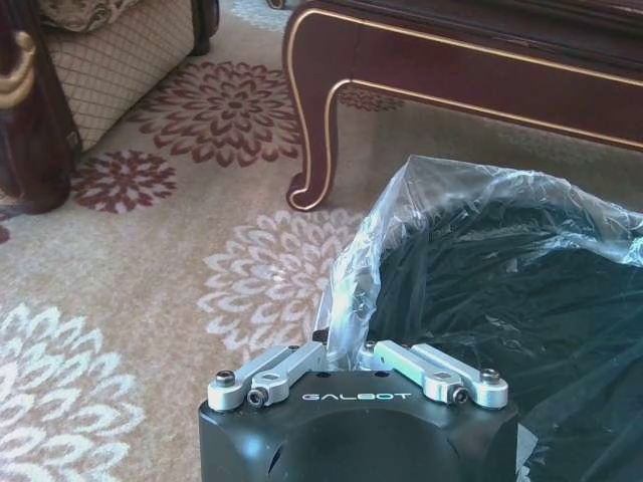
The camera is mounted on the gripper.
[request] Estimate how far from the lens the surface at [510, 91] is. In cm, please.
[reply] 62.2
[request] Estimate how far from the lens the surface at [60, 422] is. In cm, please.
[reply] 53.3
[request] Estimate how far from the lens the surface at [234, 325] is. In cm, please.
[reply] 67.0
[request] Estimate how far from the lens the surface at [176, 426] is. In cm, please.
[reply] 55.2
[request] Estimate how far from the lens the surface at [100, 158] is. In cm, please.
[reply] 90.6
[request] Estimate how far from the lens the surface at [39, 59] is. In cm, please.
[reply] 64.0
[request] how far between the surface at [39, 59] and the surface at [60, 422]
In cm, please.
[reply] 56.5
